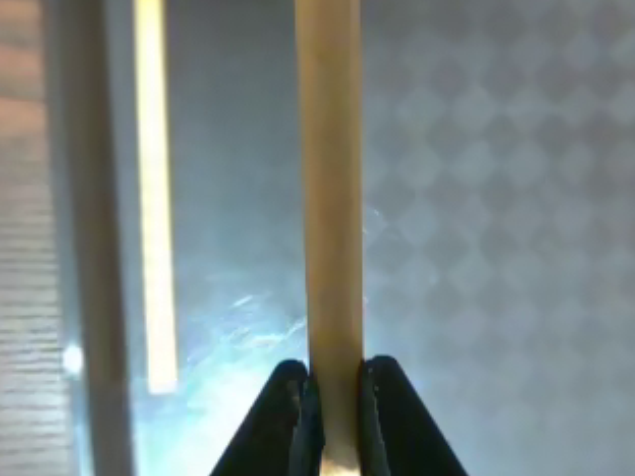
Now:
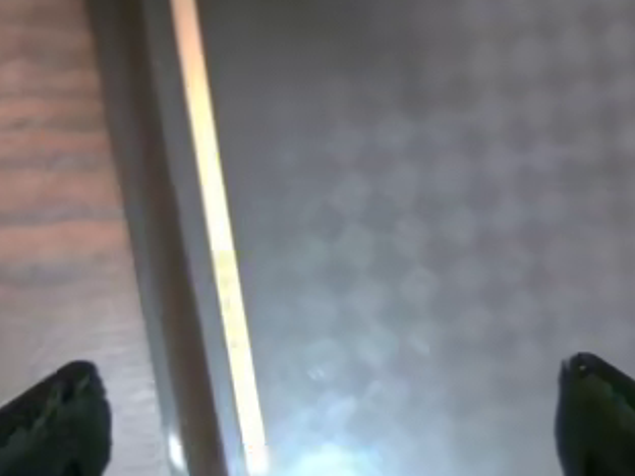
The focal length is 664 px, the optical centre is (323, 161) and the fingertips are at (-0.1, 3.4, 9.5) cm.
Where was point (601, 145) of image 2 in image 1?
[590, 108]
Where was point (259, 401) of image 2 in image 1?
[174, 321]
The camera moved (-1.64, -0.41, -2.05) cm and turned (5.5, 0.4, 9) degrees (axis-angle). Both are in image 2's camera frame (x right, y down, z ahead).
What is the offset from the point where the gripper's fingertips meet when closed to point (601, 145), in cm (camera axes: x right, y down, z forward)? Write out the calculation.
Same point in image 1: (590, 108)
Lens distortion: small
Corrected for the turn = (590, 108) rotated by (-5.5, -0.4, -9) degrees = (577, 131)
Disparity in x = 577 - 601 = -24 px
Pixels from centre = 577 - 323 = 254 px
Depth = (focal length * move right - pixels from centre * move ahead) / disparity = (664 * (-1.64) - 254 * (-2.05)) / (-24) = (-1088.96 - (-520.7)) / (-24) = -568.26 / (-24) = 23.7 cm
Right of the camera = (x - centre x) * depth / focal length = (601 - 323) * 23.7 / 664 = 9.9 cm
Down from the camera = (y - centre y) * depth / focal length = (145 - 161) * 23.7 / 664 = -0.6 cm
Offset = (right, down, depth) - fingertips = (9.9, -0.6, 23.7) - (-0.1, 3.4, 9.5) = (10.0, -4.0, 14.2) cm
Between the fingers? no
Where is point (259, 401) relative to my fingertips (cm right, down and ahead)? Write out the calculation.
Same point in image 1: (174, 321)
Lens distortion: small
Corrected for the turn = (174, 321) rotated by (-5.5, -0.4, -9) degrees = (197, 413)
Disparity in x = 197 - 259 = -62 px
Pixels from centre = 197 - 323 = -126 px
Depth = (focal length * move right - pixels from centre * move ahead) / disparity = (664 * (-1.64) - (-126) * (-2.05)) / (-62) = (-1088.96 - 258.3) / (-62) = -1347.26 / (-62) = 21.7 cm
Right of the camera = (x - centre x) * depth / focal length = (259 - 323) * 21.7 / 664 = -2.1 cm
Down from the camera = (y - centre y) * depth / focal length = (401 - 161) * 21.7 / 664 = 7.8 cm
Offset = (right, down, depth) - fingertips = (-2.1, 7.8, 21.7) - (-0.1, 3.4, 9.5) = (-2.0, 4.4, 12.2) cm
Between the fingers? no
